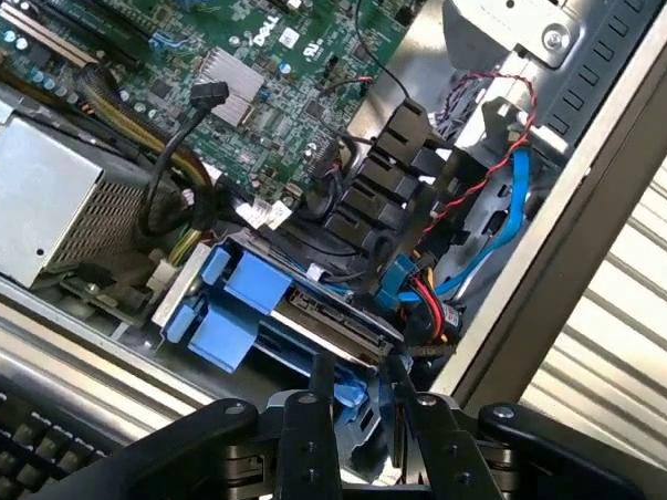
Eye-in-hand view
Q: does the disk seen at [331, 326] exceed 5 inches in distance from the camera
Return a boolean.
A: True
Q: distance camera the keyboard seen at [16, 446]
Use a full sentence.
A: By my estimate, the keyboard seen at [16, 446] is 12.6 inches from the camera.
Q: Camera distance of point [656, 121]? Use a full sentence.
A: By my estimate, point [656, 121] is 8.7 inches from the camera.
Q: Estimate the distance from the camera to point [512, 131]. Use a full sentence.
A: From the lens, point [512, 131] is about 9.5 inches away.
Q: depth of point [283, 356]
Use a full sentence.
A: Seen from the camera, point [283, 356] lies at a depth of 9.6 inches.
